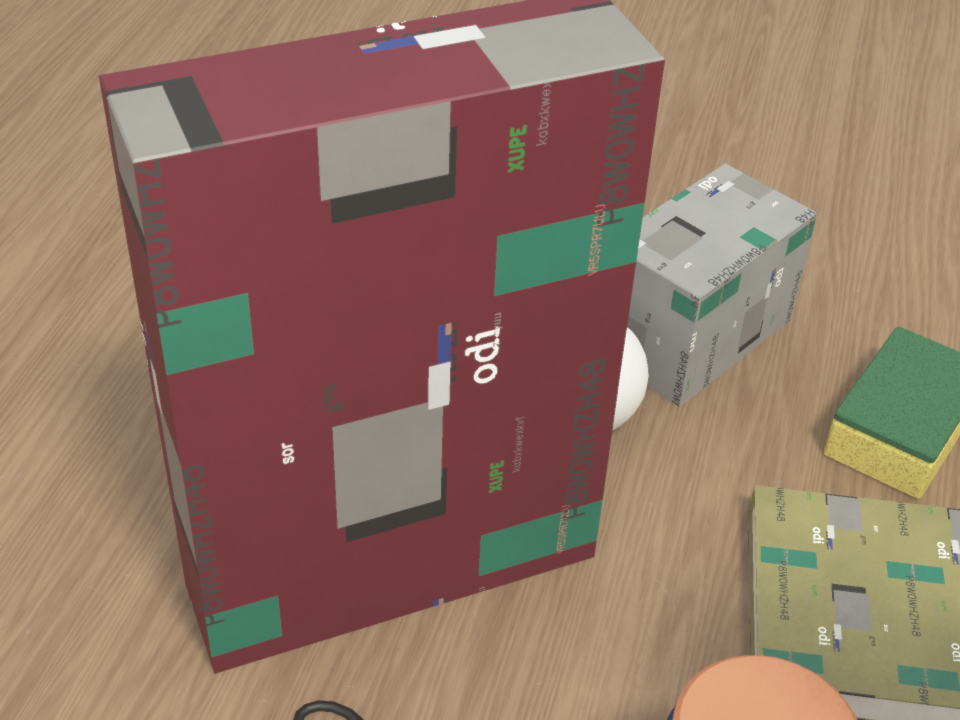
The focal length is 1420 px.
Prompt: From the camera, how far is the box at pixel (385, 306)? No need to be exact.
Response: roughly 541 mm

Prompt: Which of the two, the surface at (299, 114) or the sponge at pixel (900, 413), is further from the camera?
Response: the sponge at pixel (900, 413)

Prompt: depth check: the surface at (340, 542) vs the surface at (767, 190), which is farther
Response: the surface at (767, 190)

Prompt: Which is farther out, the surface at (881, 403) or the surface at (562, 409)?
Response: the surface at (881, 403)

